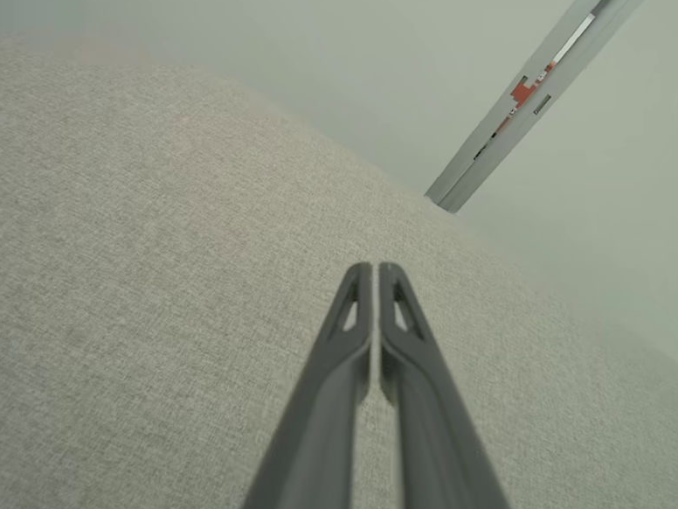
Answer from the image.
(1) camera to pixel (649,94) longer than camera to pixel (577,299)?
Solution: yes
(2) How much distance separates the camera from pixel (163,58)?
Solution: I'd say 39.6 cm.
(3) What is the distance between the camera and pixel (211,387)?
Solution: Around 19.0 cm.
